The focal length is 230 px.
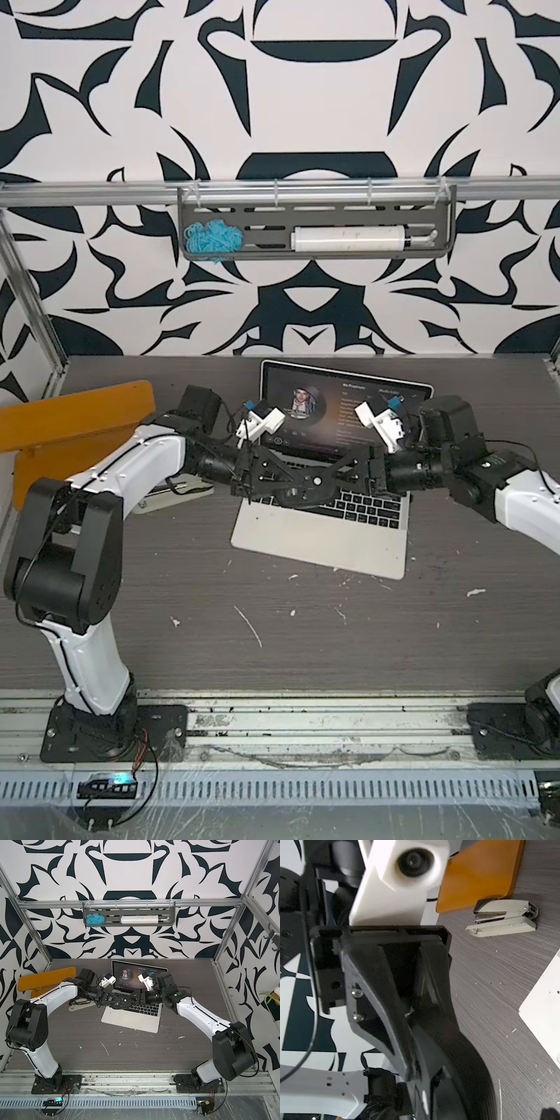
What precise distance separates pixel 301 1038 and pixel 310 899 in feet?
1.96

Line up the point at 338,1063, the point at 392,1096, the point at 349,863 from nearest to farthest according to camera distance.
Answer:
1. the point at 349,863
2. the point at 392,1096
3. the point at 338,1063

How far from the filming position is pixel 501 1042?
0.34 m

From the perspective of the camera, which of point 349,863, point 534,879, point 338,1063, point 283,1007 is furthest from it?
point 338,1063

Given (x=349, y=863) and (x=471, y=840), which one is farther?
(x=471, y=840)

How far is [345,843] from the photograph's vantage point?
0.635 feet

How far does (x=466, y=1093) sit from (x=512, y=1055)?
0.26m

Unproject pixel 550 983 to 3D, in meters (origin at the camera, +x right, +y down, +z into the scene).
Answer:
(0.171, 0.004, 0.275)

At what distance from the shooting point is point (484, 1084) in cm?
9.7

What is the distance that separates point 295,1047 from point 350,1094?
1.243 feet

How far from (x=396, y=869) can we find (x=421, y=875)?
0.01m

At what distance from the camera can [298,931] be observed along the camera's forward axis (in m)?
0.23

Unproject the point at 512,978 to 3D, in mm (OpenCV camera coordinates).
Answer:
(148, -2, 348)

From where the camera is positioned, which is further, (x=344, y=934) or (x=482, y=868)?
(x=482, y=868)

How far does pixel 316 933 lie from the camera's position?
0.16 m

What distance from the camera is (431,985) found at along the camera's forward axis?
0.16m

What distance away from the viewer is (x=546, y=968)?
29.0cm

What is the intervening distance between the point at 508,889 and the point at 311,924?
1.006ft

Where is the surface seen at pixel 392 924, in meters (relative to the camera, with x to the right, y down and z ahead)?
(-0.017, -0.037, 0.180)

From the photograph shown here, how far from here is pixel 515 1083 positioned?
303 millimetres

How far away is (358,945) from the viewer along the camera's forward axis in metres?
0.15

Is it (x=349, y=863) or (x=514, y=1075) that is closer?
(x=349, y=863)

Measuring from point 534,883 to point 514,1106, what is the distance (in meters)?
0.32
